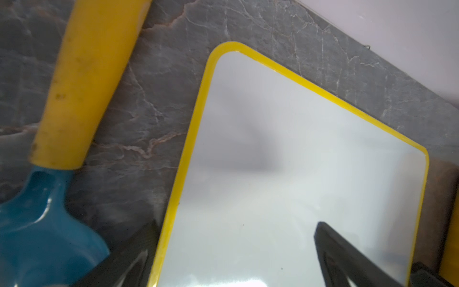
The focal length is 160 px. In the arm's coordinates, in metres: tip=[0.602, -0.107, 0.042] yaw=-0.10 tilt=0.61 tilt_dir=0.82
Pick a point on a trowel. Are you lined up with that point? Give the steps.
Trowel: pixel (60, 149)
Where the gripper would land if it went straight down: (222, 221)
Offset right in the image ≈ -0.079 m
Offset up in the image ≈ 0.047 m
Image right, in the arm's axes = (cos(yaw), sin(yaw)) = (cos(-0.10), sin(-0.10)) = (0.995, -0.100)
Image up, in the arm's axes = (-sin(yaw), cos(yaw)) = (0.100, 0.995)
Move = offset right · image right + offset up · image up = -0.079 · (0.995, -0.100) + 0.047 · (0.100, 0.995) = (-0.074, 0.055) m
Goal = tip + move = (0.602, -0.107) + (-0.074, 0.055) = (0.528, -0.052) m
Distance to move = √((-0.074)² + 0.055²) = 0.092 m
Lined up (within 0.02 m)? 0.092 ≥ 0.02, so no
